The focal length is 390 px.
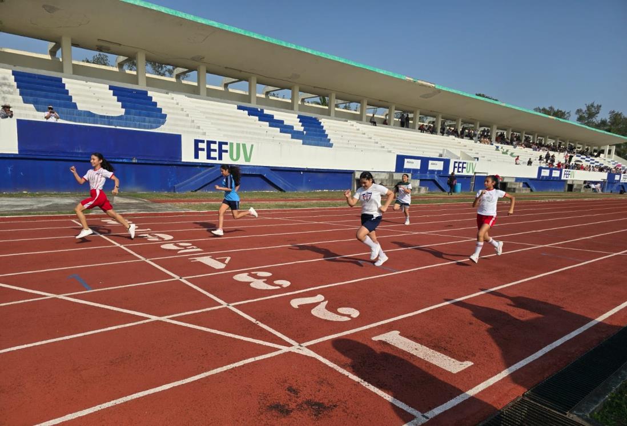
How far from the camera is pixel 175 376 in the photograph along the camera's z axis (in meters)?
3.30

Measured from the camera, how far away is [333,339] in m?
4.11

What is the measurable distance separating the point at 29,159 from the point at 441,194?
88.6 ft

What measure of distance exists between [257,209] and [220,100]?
17.4 metres

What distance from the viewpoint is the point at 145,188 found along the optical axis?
19.8 m

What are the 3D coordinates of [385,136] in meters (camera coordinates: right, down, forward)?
(6.90, -7.42, 37.41)

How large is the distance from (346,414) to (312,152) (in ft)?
78.5

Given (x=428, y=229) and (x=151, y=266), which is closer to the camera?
(x=151, y=266)

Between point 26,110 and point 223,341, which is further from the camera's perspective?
point 26,110

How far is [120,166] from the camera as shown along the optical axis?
1892 cm

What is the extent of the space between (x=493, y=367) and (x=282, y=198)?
17.2m

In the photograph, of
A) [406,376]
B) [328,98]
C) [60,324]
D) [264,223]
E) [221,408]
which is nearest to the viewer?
[221,408]

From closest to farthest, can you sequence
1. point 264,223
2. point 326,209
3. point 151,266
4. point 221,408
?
point 221,408 < point 151,266 < point 264,223 < point 326,209

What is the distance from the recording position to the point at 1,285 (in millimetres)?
5453

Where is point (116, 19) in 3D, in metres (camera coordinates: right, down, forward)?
(-11.17, -10.96, 21.98)

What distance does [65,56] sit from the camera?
2380 centimetres

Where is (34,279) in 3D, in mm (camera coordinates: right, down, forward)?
(-4144, 992, 5770)

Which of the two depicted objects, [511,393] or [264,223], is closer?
[511,393]

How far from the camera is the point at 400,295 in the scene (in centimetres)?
570

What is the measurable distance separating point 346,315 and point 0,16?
2683 cm

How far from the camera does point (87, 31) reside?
22844 mm

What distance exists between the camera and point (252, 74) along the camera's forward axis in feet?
101

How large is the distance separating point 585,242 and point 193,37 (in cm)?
2387
